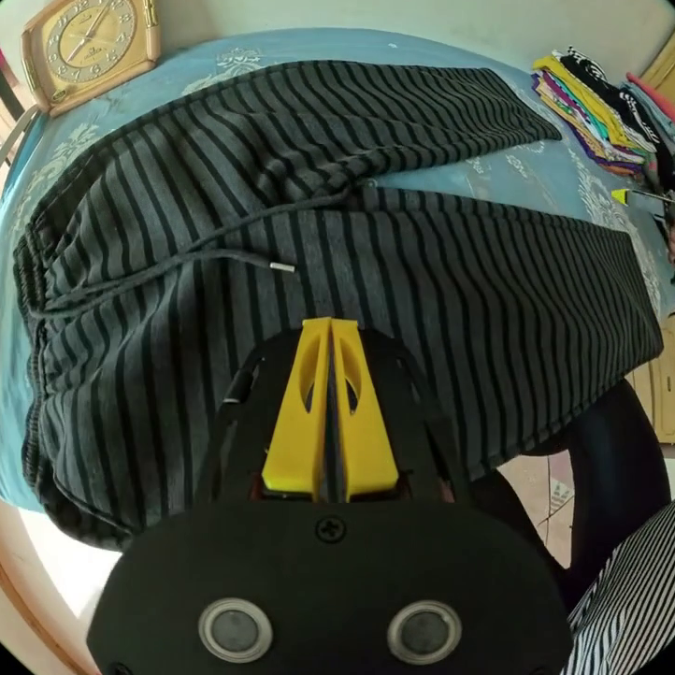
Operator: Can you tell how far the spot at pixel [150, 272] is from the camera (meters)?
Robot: 0.356 m
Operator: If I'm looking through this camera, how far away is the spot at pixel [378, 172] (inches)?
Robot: 18.0 in
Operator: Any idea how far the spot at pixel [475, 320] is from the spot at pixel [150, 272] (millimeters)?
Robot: 552 mm
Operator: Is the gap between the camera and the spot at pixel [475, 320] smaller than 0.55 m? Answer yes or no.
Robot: yes
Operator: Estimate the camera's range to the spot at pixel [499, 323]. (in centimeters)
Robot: 42.3 cm
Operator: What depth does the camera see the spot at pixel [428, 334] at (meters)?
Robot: 0.401 m
